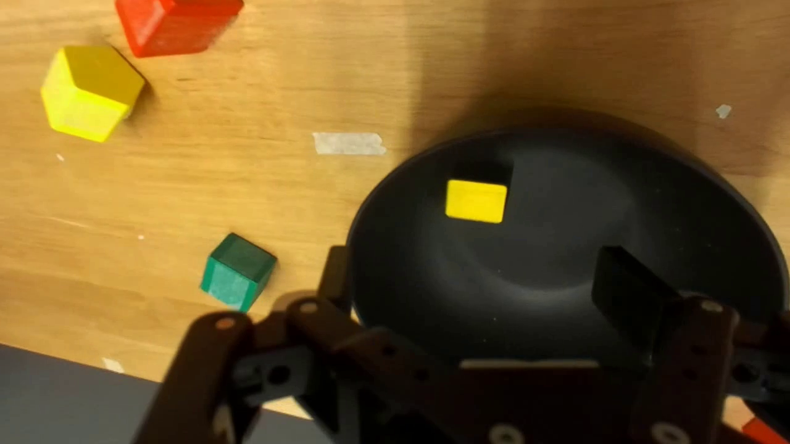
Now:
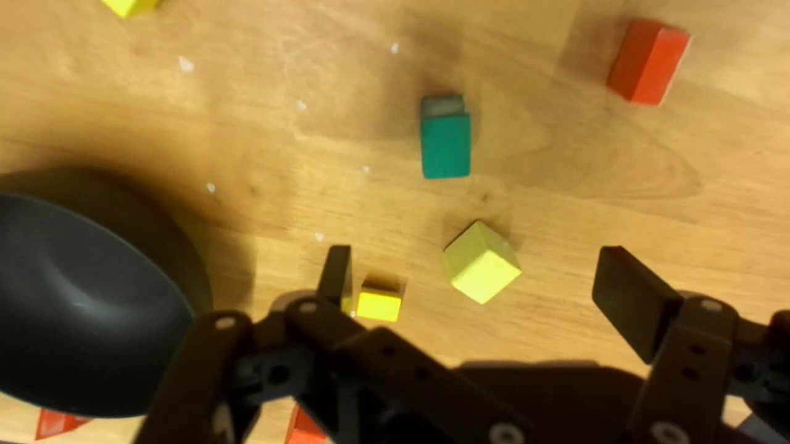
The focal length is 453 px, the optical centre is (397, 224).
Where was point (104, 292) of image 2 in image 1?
[519, 278]
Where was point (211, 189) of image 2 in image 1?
[723, 112]
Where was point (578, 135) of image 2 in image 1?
out of view
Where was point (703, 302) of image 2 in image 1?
on the gripper
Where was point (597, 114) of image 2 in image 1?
out of view
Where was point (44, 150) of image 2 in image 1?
[481, 100]
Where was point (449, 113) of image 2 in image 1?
out of view
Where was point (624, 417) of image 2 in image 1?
on the gripper
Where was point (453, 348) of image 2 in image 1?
out of view
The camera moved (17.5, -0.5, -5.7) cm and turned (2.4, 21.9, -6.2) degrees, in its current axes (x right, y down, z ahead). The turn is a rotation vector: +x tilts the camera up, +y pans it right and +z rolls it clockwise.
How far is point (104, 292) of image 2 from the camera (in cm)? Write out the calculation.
Same point in image 1: (519, 278)
Lens distortion: small
Corrected for the turn = (519, 278) rotated by (-2.4, -21.9, 6.2) degrees = (336, 299)
Shift in x = 336 - 104 = 232 px
Pixels from centre = 336 - 397 = -61 px
Depth = (focal length * move right - pixels from centre * move ahead) / shift = (453 * 17.5 - (-61) * (-5.7)) / 232 = (7927.5 - 347.7) / 232 = 7579.8 / 232 = 32.7 cm
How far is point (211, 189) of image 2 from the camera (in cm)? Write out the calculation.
Same point in image 1: (723, 112)
Lens distortion: small
Corrected for the turn = (723, 112) rotated by (-2.4, -21.9, 6.2) degrees = (514, 170)
Shift in x = 514 - 211 = 303 px
Pixels from centre = 514 - 397 = 117 px
Depth = (focal length * move right - pixels from centre * move ahead) / shift = (453 * 17.5 - 117 * (-5.7)) / 303 = (7927.5 - (-666.9)) / 303 = 8594.4 / 303 = 28.4 cm
